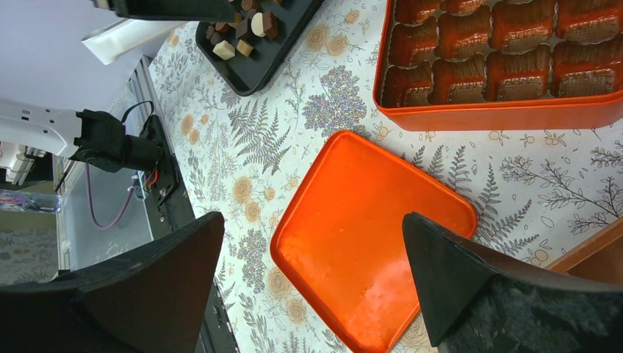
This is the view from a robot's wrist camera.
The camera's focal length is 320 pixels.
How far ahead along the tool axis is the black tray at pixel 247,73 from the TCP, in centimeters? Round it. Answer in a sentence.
The axial distance from the jaws to the black tray at pixel 247,73 is 37 cm.
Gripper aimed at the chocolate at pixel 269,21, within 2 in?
No
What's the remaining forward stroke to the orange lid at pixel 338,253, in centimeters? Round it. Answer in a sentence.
The orange lid at pixel 338,253 lies ahead of the gripper tips, along the gripper axis, by 8 cm.
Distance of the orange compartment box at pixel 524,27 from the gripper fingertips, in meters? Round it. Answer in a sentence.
From the fingertips, the distance to the orange compartment box at pixel 524,27 comes to 0.27 m.
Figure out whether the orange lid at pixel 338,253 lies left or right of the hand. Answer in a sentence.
In the photo, the orange lid at pixel 338,253 is found to the right of the gripper.
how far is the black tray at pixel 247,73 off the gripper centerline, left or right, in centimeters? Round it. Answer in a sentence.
I need to move sideways to line up with the black tray at pixel 247,73, and the move is 11 cm to the left.
